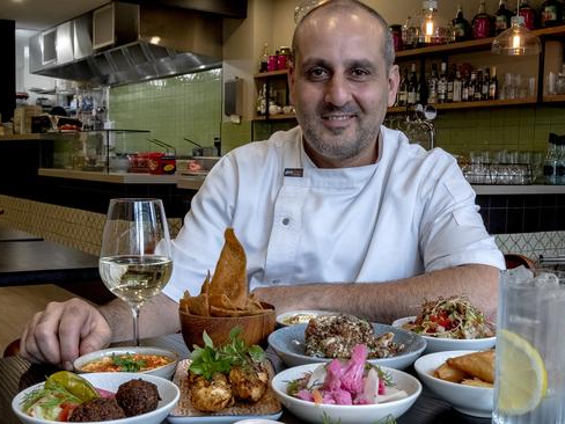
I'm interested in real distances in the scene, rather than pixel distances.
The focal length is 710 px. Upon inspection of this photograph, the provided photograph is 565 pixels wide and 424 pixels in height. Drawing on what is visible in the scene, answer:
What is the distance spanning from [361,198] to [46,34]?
32.2 feet

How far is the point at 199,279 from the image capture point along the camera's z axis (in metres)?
1.77

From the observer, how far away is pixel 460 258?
1.60 m

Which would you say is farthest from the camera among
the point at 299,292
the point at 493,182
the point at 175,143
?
the point at 175,143

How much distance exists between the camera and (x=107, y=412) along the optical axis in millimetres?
791

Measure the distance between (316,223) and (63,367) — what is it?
82 cm

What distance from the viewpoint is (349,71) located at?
173 cm

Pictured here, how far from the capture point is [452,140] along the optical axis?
246 inches

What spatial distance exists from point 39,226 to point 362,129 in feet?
20.4

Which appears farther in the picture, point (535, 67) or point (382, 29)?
point (535, 67)

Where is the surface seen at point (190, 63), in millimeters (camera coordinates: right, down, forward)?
(-1129, -1828, 8832)

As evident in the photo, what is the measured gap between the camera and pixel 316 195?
6.04ft

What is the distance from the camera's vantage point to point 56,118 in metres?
7.28

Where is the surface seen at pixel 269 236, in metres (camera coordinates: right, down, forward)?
(-0.03, 0.06, 1.86)

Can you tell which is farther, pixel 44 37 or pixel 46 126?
pixel 44 37

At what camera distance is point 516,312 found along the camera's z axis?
2.54 feet

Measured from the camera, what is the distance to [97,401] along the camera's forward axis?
0.81m

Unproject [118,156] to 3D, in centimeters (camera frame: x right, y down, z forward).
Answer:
(-127, -43, 562)

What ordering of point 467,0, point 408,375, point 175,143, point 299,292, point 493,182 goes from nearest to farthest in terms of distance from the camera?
point 408,375, point 299,292, point 493,182, point 467,0, point 175,143

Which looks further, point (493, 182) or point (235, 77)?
point (235, 77)

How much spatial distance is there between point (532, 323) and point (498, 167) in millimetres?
4176

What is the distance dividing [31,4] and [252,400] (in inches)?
363

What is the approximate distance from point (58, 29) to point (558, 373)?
1037 cm
